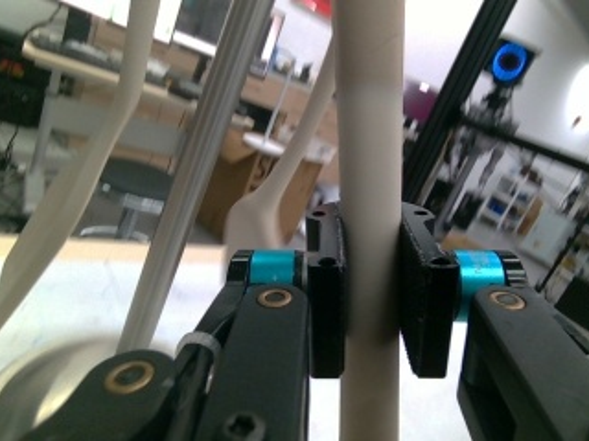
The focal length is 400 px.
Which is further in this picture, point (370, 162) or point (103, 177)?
point (103, 177)

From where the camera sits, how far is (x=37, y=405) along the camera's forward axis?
0.845ft

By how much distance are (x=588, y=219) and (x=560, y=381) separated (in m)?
5.560

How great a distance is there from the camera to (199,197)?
22.6cm

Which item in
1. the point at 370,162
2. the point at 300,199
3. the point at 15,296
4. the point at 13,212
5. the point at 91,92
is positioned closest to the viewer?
the point at 370,162

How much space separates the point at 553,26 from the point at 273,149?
13.869 ft

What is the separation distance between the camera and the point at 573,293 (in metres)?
2.648

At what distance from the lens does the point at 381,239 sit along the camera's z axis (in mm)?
82

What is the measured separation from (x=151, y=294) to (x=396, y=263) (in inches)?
7.71

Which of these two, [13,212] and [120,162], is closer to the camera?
[120,162]

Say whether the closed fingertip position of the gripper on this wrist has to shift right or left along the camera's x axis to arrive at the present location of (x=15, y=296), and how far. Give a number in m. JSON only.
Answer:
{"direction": "left", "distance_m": 0.141}

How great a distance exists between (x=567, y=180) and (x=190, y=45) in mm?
4643

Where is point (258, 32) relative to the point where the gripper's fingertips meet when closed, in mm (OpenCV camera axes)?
(-37, -101, 90)

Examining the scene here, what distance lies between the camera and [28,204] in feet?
5.365

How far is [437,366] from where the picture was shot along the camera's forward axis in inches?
2.94

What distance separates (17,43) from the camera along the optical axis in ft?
6.938

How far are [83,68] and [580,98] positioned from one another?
18.051ft

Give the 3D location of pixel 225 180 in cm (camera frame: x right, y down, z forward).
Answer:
(-32.7, -19.0, 194.8)

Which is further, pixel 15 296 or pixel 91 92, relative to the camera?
pixel 91 92

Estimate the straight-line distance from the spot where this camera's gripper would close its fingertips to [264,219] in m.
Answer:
0.144

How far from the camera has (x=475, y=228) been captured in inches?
190.35

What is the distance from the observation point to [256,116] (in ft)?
7.299

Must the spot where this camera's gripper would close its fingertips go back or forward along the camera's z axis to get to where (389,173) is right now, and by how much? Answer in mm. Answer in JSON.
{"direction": "back", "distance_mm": 35}

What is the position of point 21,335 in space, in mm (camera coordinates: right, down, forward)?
(-202, 86, 311)

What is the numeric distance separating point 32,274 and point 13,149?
7.105ft

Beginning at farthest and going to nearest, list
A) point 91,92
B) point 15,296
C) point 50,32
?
point 91,92 → point 50,32 → point 15,296

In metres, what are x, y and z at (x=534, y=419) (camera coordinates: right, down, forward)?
(0.030, 0.025, 0.048)
